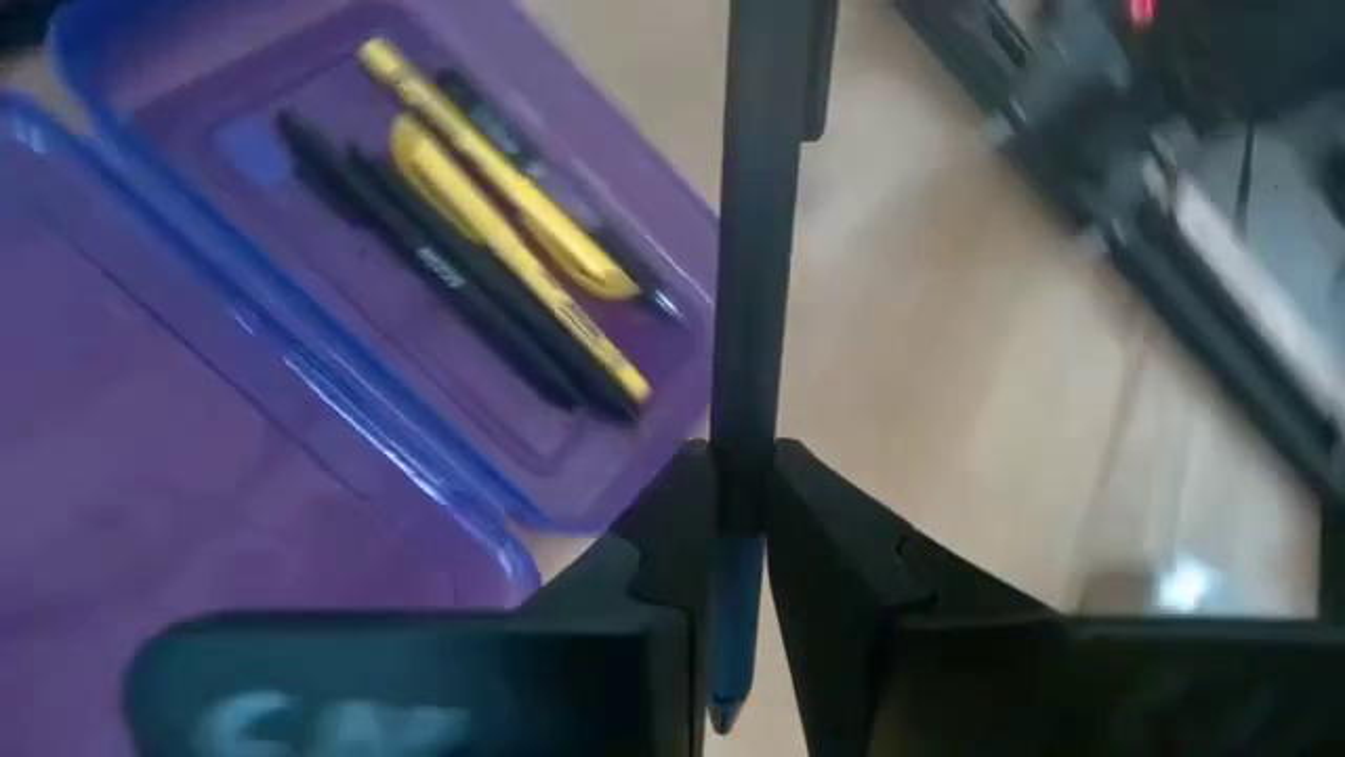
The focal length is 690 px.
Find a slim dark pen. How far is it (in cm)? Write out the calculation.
Location: (347, 192)
Endpoints: (277, 125), (574, 405)
Span in the image = √((574 - 277)² + (405 - 125)²) = 408 px
Physical span ≈ 13.3 cm
Distance from the camera = focal length × physical span / span in the image = 690 × 13.3 / 408 = 22.5 cm
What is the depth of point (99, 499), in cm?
17.4
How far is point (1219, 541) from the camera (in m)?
0.445
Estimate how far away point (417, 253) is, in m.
0.232
